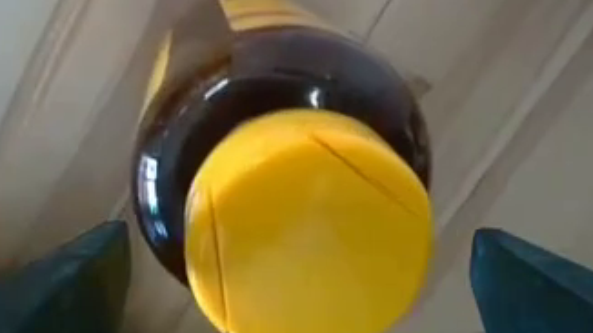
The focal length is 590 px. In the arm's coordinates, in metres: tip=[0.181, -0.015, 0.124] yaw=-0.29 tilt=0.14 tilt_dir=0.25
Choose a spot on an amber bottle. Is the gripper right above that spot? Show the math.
Amber bottle: pixel (281, 215)
Going straight down, the gripper lands at: (311, 257)
Offset right in the image ≈ -0.006 m
Offset up in the image ≈ 0.011 m
Image right, in the arm's axes = (cos(yaw), sin(yaw)) = (cos(-0.29), sin(-0.29)) = (0.958, -0.286)
Image up, in the arm's axes = (-sin(yaw), cos(yaw)) = (0.286, 0.958)
Move = offset right × image right + offset up × image up = -0.006 × (0.958, -0.286) + 0.011 × (0.286, 0.958) = (-0.003, 0.012) m
Target = tip + move = (0.181, -0.015) + (-0.003, 0.012) = (0.178, -0.003) m
Distance to move = √((-0.003)² + 0.012²) = 0.012 m
Lined up (within 0.02 m)? 0.012 < 0.02, so yes
